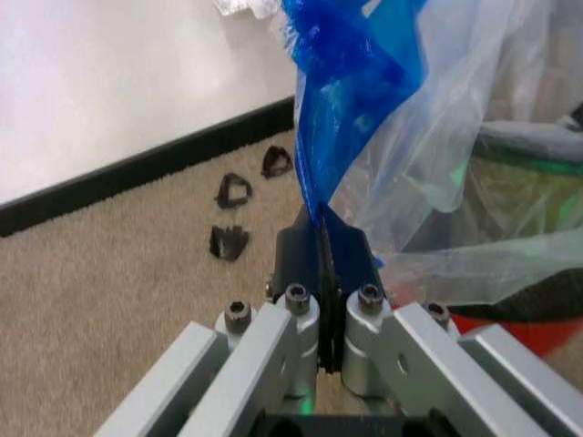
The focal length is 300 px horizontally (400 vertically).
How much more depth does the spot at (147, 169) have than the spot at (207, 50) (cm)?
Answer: about 7.8 centimetres
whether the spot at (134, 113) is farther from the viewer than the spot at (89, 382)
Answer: yes
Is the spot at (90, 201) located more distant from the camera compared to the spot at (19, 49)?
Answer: yes
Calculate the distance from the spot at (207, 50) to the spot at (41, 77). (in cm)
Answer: about 24.0 centimetres
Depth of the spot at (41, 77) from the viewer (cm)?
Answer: about 42.9 centimetres
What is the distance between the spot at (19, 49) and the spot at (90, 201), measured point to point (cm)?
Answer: about 20.7 centimetres
